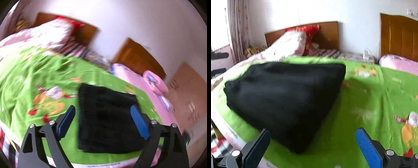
Q: At what distance from the camera does the green cartoon-print blanket at (376, 106) appear (cm)? A rough figure will do.
A: approximately 25 centimetres
Q: Which of these two is further from the camera: point (321, 163), point (312, 40)?
A: point (312, 40)
Q: Is the pale floral quilt at (287, 44) at less than 90 centimetres from the camera?
A: no
Q: How far is the pale floral quilt at (287, 44) from the green cartoon-print blanket at (376, 106) (cm)? A rough figure will do.
A: approximately 138 centimetres
